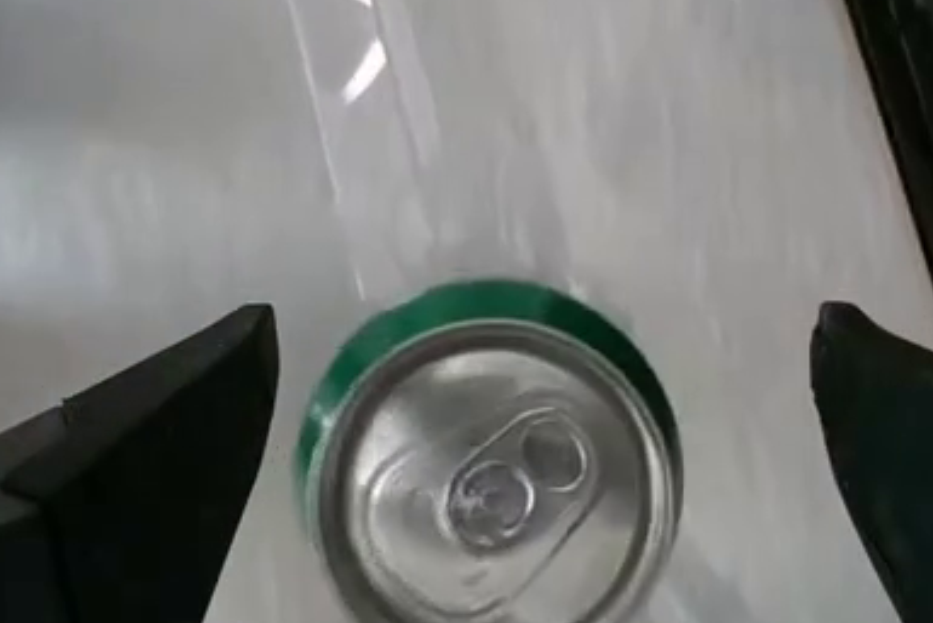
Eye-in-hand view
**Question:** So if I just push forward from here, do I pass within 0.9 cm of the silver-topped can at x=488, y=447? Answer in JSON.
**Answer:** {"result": false}

